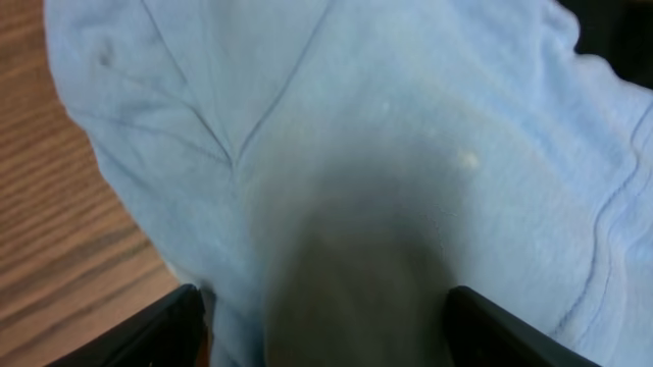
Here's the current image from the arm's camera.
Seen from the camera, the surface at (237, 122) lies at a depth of 4.4 inches.
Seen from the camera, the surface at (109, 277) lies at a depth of 4.4 inches.
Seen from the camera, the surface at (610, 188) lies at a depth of 4.5 inches.
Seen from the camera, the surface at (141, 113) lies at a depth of 4.4 inches.
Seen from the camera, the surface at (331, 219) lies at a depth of 4.0 inches.
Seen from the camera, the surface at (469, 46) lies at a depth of 4.8 inches.
